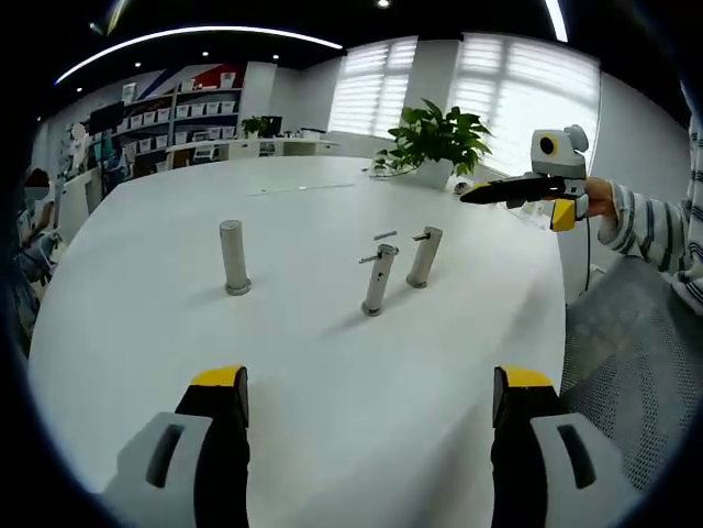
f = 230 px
Input: What depth would a depth sensor at the camera report for the point at (288, 160)?
Output: 904 mm
Input: What depth would a depth sensor at the camera report for the point at (336, 114)?
Output: 3530 mm
Input: What depth would a depth sensor at the camera report for the point at (454, 338)?
Output: 195 mm
Input: What depth would a depth sensor at the camera report for the point at (527, 134)?
Output: 1671 mm
Input: What depth would a depth sensor at the camera report for the point at (398, 201)?
Output: 550 mm
